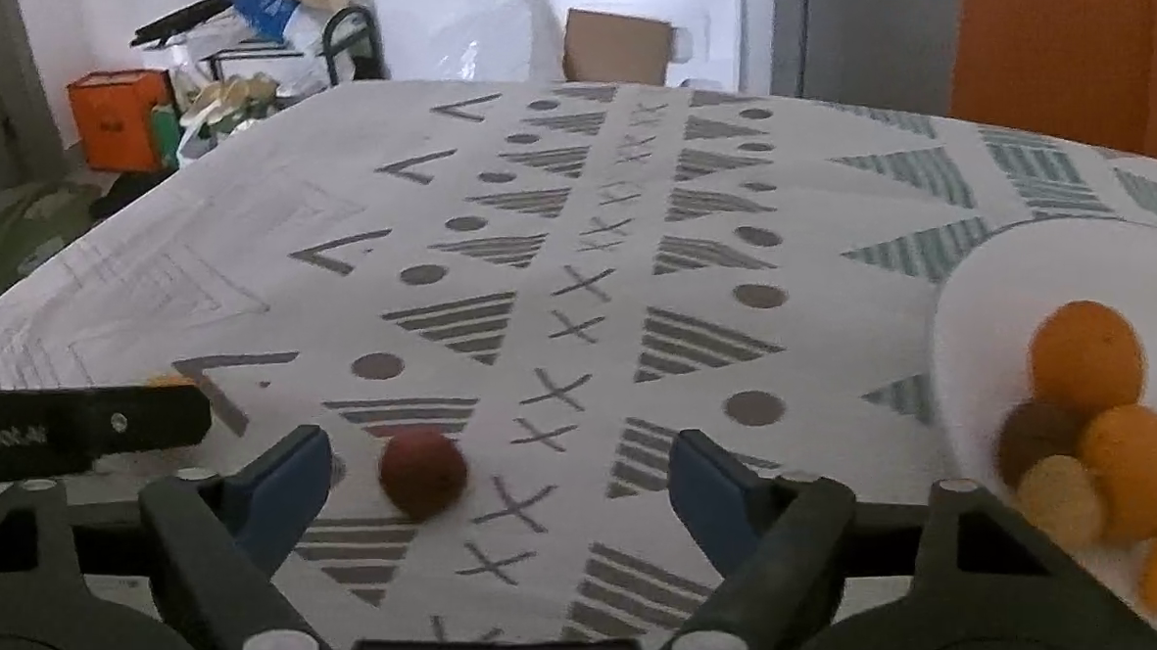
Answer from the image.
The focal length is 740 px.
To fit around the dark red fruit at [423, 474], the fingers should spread 24 mm.
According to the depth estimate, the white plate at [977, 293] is 195 mm from the camera.
